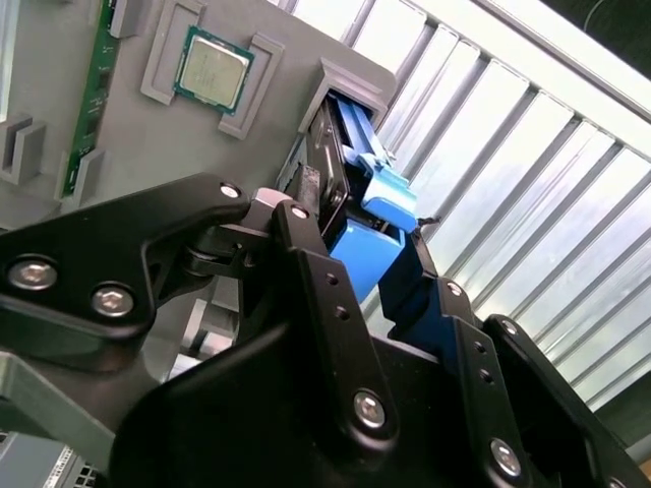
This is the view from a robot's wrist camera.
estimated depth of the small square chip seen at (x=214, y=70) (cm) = 22
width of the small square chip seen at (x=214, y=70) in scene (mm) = 36
